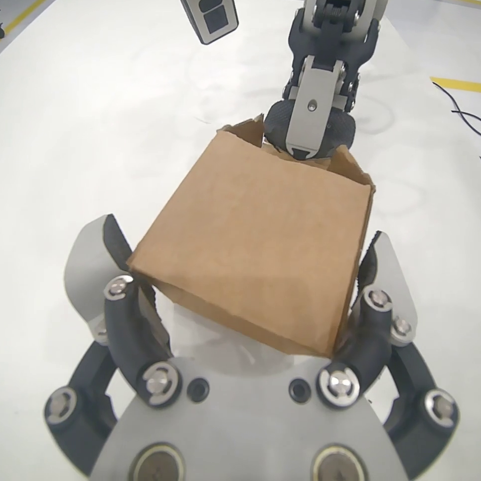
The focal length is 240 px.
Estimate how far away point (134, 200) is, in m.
0.193
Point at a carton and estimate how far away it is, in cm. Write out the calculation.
Location: (256, 234)
Edges: (176, 189), (357, 268)
Apparent span = sqrt((357 - 176)^2 + (268 - 189)^2) = 197 px
True span ≈ 8.5 cm
Depth = focal length * true span / apparent span = 240 * 8.5 / 197 = 10.4 cm
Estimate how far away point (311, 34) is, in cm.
12.3
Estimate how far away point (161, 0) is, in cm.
37.3
